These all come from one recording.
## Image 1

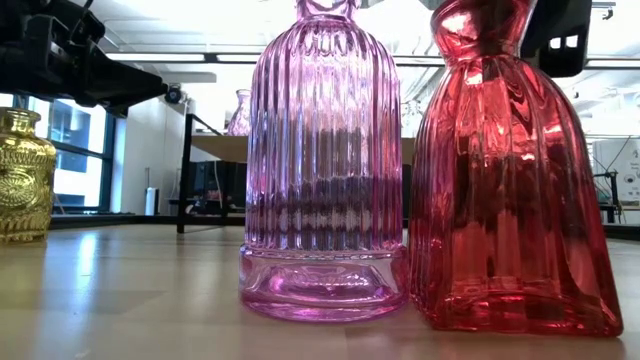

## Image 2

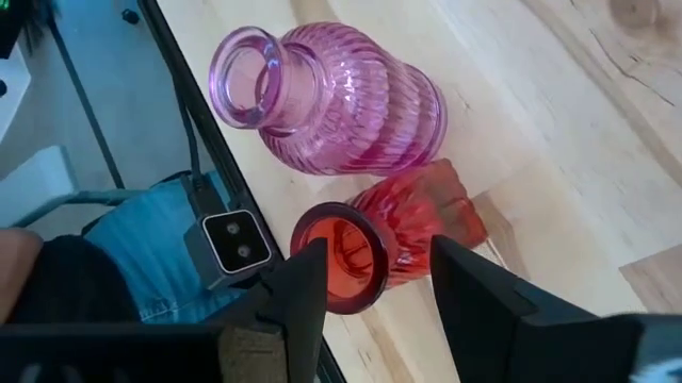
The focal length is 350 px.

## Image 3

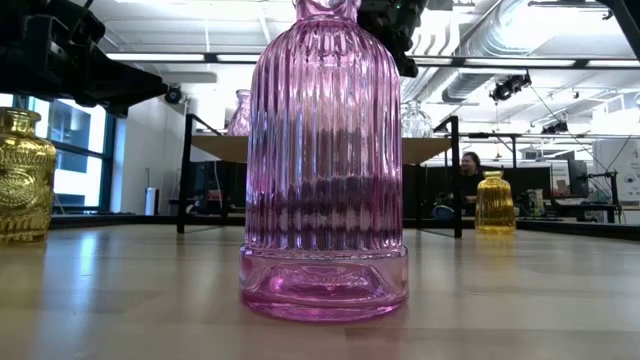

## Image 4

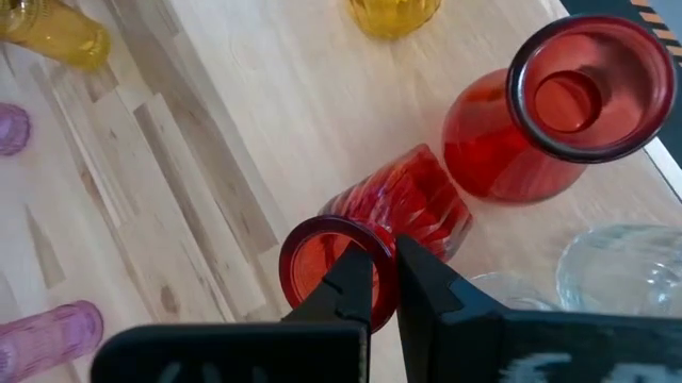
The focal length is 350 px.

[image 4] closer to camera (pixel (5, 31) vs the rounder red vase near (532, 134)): The rounder red vase near (532, 134)
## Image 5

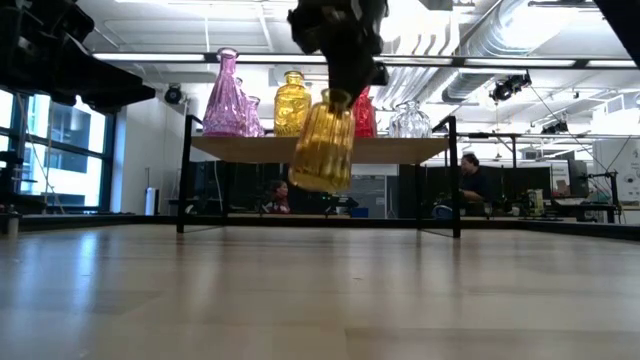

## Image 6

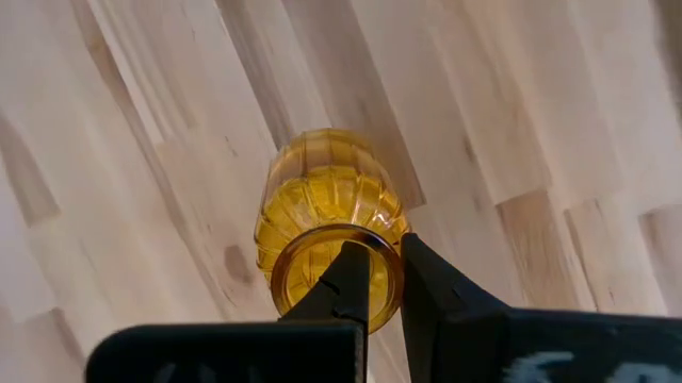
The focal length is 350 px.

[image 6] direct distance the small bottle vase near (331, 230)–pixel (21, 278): 33 cm
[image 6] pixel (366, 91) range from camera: 25 cm
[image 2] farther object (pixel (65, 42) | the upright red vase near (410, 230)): Pixel (65, 42)
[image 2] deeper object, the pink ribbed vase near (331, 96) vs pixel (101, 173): Pixel (101, 173)
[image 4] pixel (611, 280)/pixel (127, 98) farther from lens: Pixel (127, 98)
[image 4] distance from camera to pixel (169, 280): 40 cm
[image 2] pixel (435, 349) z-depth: 21 cm
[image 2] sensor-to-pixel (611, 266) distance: 17 cm
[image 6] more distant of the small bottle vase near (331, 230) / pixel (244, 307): Pixel (244, 307)
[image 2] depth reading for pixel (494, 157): 19 cm
